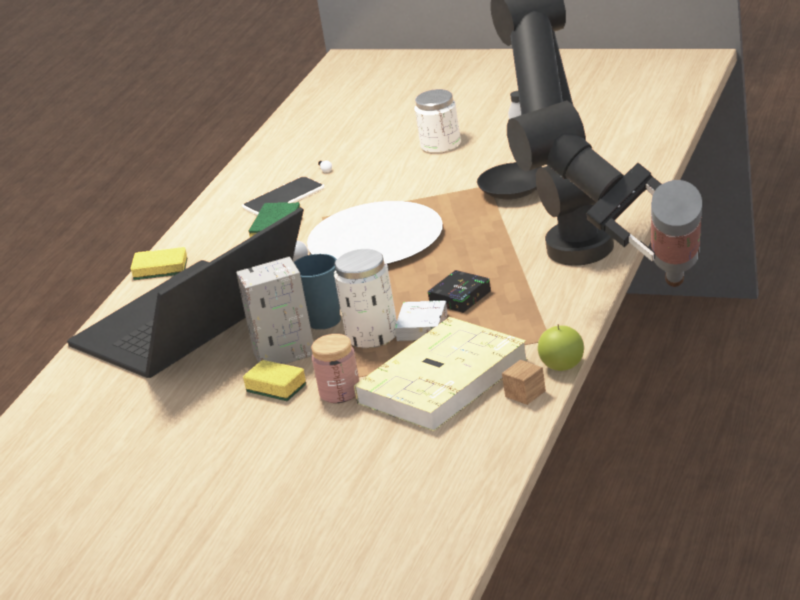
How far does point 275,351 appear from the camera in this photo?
3.21 m

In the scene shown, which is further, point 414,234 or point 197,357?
point 414,234

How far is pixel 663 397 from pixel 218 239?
1048mm

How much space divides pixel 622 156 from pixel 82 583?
1.47 metres

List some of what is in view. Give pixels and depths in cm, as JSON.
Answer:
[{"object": "sponge", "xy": [159, 263], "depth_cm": 355.7}, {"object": "laptop", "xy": [185, 306], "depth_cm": 318.4}]

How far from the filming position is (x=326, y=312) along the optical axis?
3288 millimetres

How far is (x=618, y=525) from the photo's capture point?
3.72 m

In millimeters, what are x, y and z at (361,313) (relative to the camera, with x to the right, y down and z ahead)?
(-64, 22, 3187)

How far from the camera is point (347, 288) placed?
317.0 cm

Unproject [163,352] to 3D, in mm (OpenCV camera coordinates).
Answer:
(-396, 88, 3228)

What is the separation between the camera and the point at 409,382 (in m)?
3.05

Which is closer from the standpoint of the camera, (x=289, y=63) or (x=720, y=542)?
(x=720, y=542)

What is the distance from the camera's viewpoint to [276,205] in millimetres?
3680

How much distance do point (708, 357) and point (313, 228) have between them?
1035mm

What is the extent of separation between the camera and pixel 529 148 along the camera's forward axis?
309.3cm

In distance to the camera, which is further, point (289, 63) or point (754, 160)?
point (289, 63)

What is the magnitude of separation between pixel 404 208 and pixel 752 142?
1.73m

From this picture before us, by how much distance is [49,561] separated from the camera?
9.288ft
